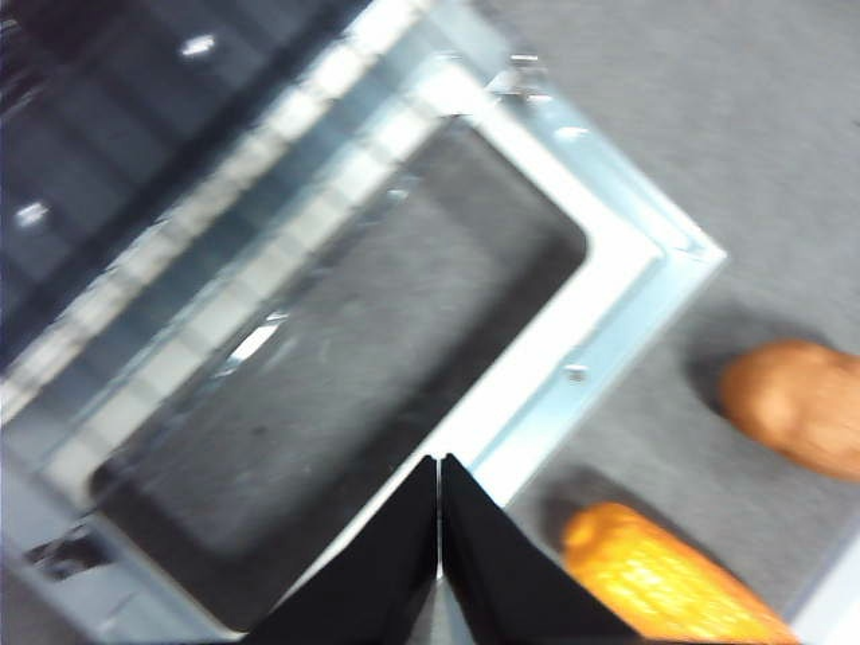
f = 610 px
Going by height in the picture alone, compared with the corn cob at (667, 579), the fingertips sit higher.
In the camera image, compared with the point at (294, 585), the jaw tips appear higher.
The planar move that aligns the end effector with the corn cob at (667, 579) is 3.8 inches to the right and 4.9 inches down.
